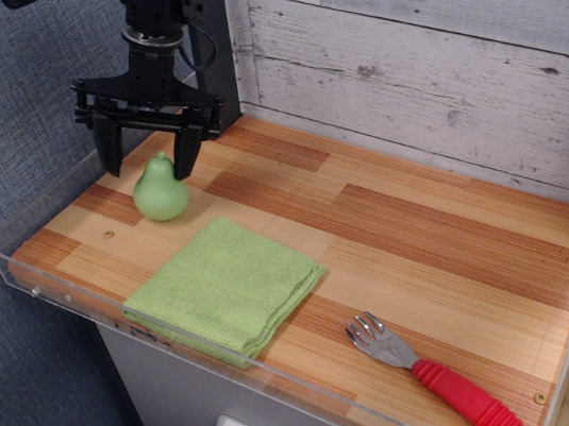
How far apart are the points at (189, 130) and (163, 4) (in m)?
0.091
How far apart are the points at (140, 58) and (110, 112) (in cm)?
5.2
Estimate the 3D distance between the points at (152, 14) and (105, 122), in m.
0.085
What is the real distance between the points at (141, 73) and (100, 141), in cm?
6.1
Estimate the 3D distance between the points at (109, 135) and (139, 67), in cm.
5.6
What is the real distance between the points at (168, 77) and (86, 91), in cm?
5.7
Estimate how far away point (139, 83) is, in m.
0.436
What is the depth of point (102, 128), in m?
0.450
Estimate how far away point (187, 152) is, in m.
0.475
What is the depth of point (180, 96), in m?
0.458
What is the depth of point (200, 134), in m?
0.468
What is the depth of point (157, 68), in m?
0.431
